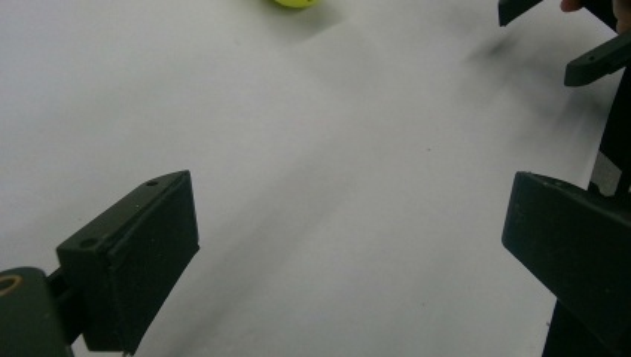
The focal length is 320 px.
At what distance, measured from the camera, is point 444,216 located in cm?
19.4

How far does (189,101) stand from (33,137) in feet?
0.229

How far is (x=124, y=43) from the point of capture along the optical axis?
0.583 ft

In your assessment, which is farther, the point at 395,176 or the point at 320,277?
the point at 395,176

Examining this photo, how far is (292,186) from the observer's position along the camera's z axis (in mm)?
171

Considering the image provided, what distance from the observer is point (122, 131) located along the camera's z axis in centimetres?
15.6

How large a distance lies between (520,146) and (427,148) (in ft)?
0.283

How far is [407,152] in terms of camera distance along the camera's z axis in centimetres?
20.7

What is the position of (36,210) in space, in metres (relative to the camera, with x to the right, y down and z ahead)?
(-0.115, 0.013, 0.132)

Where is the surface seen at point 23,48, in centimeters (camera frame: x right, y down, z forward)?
(-14.6, -6.5, 16.0)

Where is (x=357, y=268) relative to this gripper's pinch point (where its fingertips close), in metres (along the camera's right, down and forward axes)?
(0.011, 0.043, 0.051)

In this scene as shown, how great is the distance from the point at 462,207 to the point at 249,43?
0.555 feet

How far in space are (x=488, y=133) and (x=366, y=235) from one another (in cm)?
13.8

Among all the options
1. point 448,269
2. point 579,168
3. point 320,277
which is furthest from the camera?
point 579,168

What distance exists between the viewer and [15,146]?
140mm

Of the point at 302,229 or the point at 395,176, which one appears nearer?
the point at 302,229

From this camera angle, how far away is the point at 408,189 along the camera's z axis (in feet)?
0.637

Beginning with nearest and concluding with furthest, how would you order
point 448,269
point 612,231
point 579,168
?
point 612,231 < point 448,269 < point 579,168

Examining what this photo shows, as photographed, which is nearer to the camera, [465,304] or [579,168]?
[465,304]

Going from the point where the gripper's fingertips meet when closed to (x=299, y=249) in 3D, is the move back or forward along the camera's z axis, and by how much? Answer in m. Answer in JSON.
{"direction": "forward", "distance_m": 0.046}

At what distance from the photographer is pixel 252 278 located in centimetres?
14.6

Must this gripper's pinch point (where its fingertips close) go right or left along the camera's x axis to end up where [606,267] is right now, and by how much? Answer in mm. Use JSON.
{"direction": "right", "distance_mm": 51}

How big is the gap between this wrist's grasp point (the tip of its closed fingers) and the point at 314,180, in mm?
66

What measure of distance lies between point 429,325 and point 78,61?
0.224 m

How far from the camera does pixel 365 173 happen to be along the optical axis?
18.9 cm

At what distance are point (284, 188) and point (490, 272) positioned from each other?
129mm

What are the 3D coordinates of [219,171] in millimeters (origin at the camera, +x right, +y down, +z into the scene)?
(-48, -4, 163)
